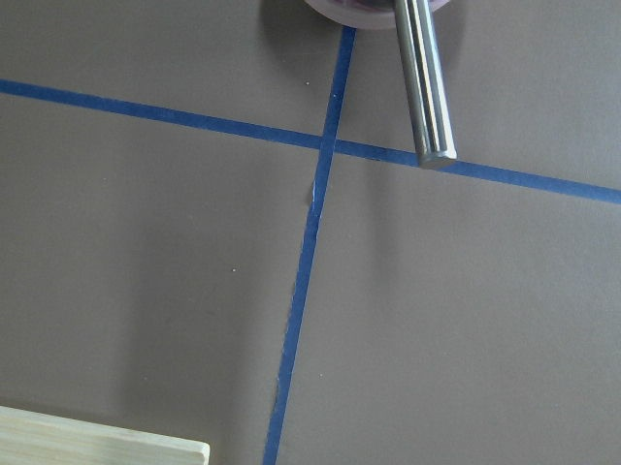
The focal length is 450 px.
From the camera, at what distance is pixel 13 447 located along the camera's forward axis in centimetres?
32.0

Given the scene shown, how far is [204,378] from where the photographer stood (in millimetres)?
332

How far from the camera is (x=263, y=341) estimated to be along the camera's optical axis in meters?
0.331

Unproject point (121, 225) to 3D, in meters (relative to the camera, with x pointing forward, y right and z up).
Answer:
(0.331, -0.140, 0.004)

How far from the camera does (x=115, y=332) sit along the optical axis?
33.2cm

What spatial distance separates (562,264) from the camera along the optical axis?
0.329 m

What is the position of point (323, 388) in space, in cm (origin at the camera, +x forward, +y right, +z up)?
(33.1, 0.9, -11.7)

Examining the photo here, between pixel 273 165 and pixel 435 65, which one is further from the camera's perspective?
pixel 273 165

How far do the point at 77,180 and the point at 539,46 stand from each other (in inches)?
13.90

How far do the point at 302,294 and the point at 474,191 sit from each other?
14.8 cm

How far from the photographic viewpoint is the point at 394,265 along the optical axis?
330mm

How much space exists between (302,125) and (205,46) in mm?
92

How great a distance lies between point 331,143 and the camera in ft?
1.079

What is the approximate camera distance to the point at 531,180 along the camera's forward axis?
328 mm

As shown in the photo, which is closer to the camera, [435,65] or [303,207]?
[435,65]

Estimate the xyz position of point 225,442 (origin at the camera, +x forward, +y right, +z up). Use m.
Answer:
(0.332, -0.064, -0.157)

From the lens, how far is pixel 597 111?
1.074 ft

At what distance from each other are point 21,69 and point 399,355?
350mm

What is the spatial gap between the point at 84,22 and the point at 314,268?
0.249 meters

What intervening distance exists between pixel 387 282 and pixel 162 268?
0.545ft
